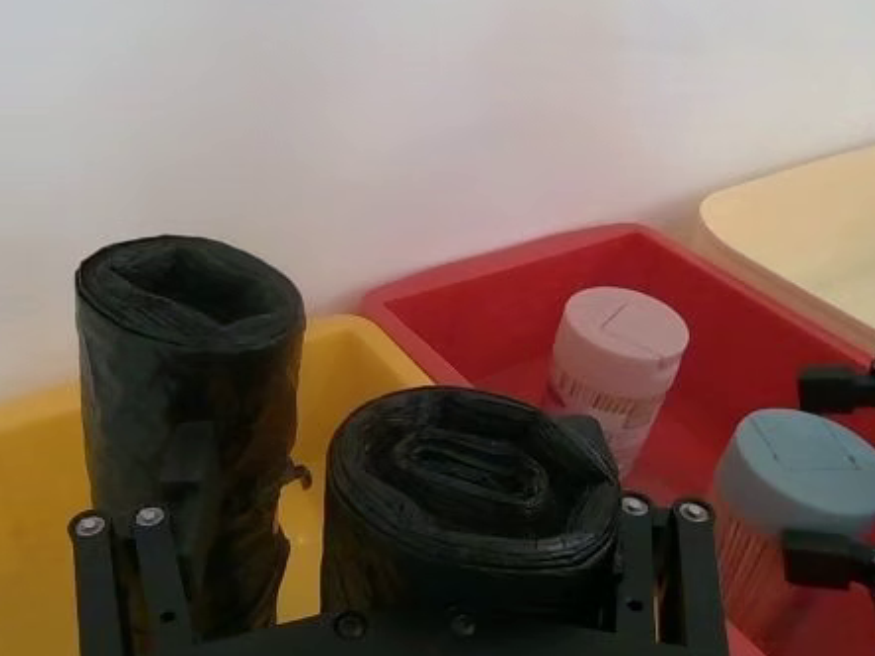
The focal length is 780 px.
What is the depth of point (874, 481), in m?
0.252
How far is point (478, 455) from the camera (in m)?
0.149
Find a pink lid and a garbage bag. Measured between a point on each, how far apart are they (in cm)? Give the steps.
Pink lid: at (623, 340), depth ≈ 31.3 cm
Garbage bag: at (473, 502), depth ≈ 14.0 cm
Offset across the image ≈ 9.3 cm
Depth offset = 31.3 - 14.0 = 17.3 cm
Distance = sqrt(offset across the image^2 + depth offset^2) = sqrt(9.3^2 + 17.3^2) = 19.6 cm
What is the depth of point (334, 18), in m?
0.268
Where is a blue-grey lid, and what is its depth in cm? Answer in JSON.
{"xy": [793, 469], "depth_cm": 25.4}
